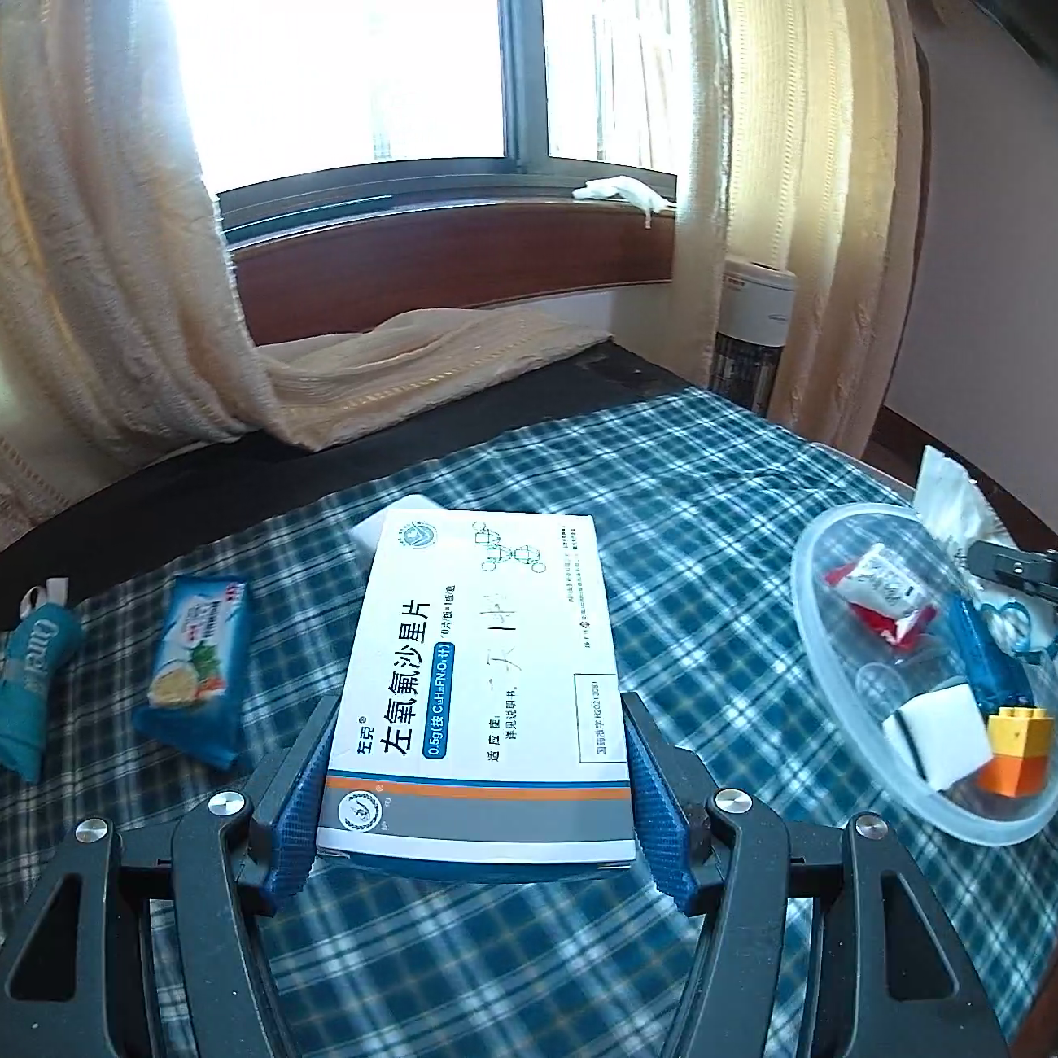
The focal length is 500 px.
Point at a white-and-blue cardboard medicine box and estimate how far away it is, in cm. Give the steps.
Pixel: (481, 692)
Edges: (343, 688), (621, 698)
Size in the image = √((621 - 343)² + (698 - 688)²) = 278 px
Actual size ≈ 6.3 cm
Distance = focal length · actual size / size in the image = 500 · 6.3 / 278 = 11.3 cm
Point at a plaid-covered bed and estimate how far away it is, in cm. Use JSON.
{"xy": [684, 504], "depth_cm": 30.5}
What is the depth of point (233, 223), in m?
0.348
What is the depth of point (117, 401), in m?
0.254
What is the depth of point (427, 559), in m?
0.135
